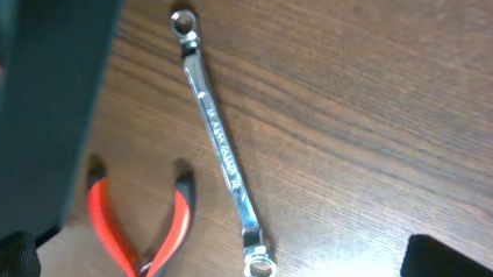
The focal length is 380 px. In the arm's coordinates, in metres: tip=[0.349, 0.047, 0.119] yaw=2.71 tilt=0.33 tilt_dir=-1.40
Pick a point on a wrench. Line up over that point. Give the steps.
Wrench: at (261, 268)
Where the gripper would land: (263, 140)
Error right in the picture ≈ 0.000 m
Error up in the picture ≈ -0.081 m
Picture right, in the arm's axes = (cos(yaw), sin(yaw)) = (cos(2.71), sin(2.71)) = (-0.908, 0.418)
Picture up, in the arm's axes = (-sin(yaw), cos(yaw)) = (-0.418, -0.908)
Move = error right × picture right + error up × picture up = 0.000 × (-0.908, 0.418) + (-0.081) × (-0.418, -0.908) = (0.034, 0.074) m
New position = tip + move = (0.349, 0.047) + (0.034, 0.074) = (0.383, 0.121) m
Distance to move = √(0.034² + 0.074²) = 0.081 m
Lined up before the move (within 0.02 m)? 0.081 ≥ 0.02, so no
